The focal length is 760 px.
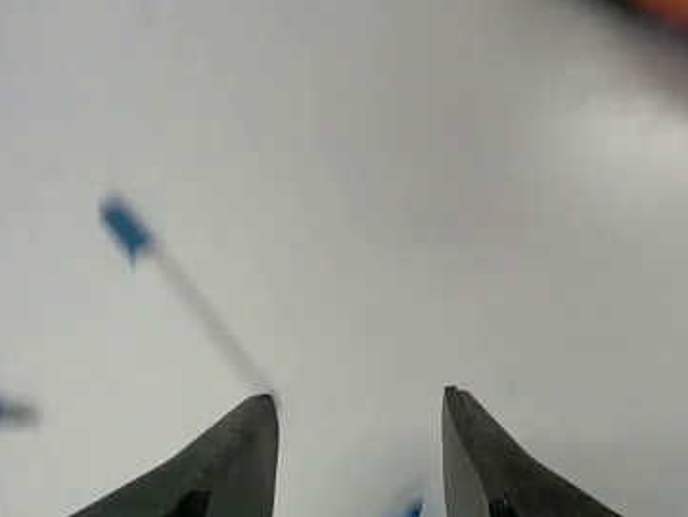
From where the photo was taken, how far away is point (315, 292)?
31.4 centimetres

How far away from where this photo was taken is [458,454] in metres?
0.11

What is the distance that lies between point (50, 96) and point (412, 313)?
0.675 ft

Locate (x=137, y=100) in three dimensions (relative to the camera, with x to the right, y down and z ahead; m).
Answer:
(-0.092, -0.070, 0.350)

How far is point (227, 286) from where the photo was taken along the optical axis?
33.0 cm

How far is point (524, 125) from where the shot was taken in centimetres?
28.1

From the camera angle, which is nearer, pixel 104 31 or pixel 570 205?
pixel 570 205

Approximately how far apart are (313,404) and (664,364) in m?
0.14

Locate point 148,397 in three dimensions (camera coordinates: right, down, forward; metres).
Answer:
(-0.089, 0.063, 0.346)

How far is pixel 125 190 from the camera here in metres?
0.35

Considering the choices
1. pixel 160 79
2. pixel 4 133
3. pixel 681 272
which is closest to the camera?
pixel 681 272

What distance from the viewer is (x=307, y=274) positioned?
0.32 metres

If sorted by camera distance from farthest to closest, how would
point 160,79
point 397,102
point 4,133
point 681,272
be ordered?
point 4,133 > point 160,79 > point 397,102 > point 681,272

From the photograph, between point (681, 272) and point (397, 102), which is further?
point (397, 102)

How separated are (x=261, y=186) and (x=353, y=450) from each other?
117 mm

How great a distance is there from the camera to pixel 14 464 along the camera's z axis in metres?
0.38

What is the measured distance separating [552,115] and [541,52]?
2.4 cm

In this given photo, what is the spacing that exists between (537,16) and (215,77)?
0.451ft

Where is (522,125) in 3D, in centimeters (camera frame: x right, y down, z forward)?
(6.6, -4.9, 28.1)

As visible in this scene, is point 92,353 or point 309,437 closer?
point 309,437

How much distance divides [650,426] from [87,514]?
223mm

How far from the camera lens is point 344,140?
1.016 ft

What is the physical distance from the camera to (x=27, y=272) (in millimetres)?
375
